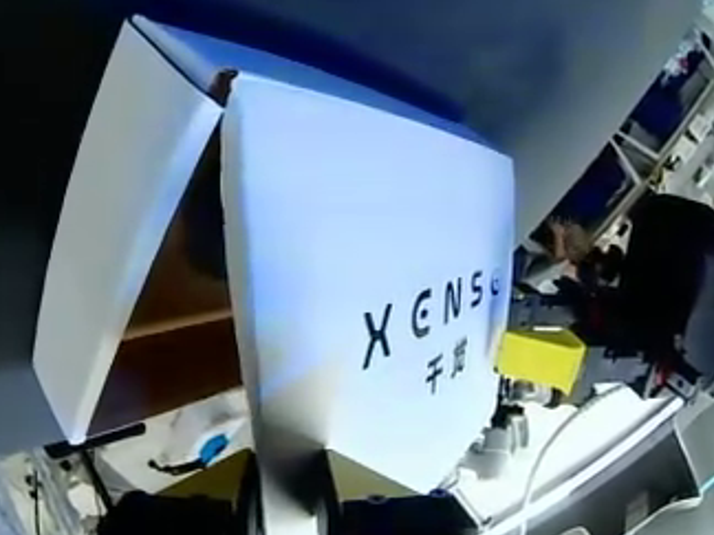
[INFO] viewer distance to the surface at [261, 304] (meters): 0.089
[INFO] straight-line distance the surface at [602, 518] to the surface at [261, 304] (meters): 5.369
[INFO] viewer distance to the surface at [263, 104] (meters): 0.082
